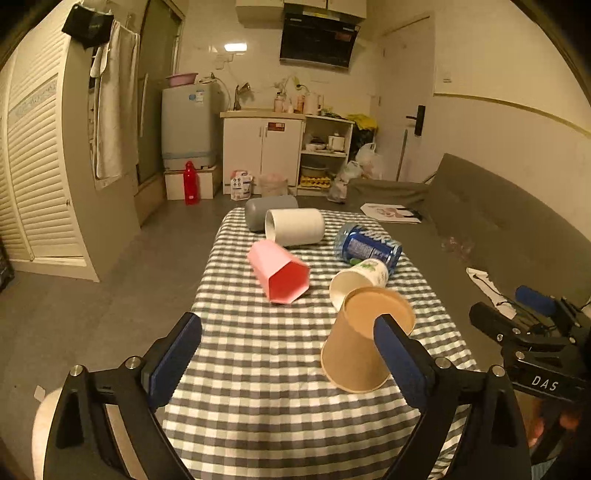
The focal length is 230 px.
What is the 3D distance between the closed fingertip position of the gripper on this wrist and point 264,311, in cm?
16.7

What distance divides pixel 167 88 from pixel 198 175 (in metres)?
0.87

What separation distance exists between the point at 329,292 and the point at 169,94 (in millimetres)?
2021

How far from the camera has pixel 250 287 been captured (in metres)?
0.33

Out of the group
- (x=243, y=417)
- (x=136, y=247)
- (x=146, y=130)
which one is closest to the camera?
(x=243, y=417)

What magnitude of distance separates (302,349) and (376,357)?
0.315 feet

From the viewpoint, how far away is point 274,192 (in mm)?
1827

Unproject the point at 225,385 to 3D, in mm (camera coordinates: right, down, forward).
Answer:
(-62, 134, 196)

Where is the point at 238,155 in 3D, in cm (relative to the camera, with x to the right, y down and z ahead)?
(-43.3, -86.7, 186.8)

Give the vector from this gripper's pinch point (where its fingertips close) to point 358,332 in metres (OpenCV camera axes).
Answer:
(0.060, 0.031, 0.044)

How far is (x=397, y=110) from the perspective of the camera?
1560mm

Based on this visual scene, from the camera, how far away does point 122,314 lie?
0.80 m

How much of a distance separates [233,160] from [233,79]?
927 mm

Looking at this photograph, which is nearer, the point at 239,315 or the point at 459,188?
the point at 239,315

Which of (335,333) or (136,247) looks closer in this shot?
(335,333)

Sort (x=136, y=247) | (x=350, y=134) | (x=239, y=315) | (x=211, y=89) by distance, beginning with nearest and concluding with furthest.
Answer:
(x=239, y=315)
(x=136, y=247)
(x=211, y=89)
(x=350, y=134)

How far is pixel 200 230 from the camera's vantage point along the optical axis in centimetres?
146.3

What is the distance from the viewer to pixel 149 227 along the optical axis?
4.769ft

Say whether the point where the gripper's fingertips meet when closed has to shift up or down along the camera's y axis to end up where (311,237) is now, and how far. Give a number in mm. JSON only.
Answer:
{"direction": "up", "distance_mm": 63}

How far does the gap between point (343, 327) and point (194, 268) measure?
108.4 centimetres

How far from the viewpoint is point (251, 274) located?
0.35m

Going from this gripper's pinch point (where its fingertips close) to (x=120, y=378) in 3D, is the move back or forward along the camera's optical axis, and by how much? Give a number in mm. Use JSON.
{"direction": "back", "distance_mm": 77}

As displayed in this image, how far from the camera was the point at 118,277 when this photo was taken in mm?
980

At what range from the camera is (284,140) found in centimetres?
183.5

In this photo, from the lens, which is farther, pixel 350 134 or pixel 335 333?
pixel 350 134

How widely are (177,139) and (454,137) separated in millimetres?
2085

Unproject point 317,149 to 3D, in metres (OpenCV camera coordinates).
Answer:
(0.298, -0.997, 2.020)
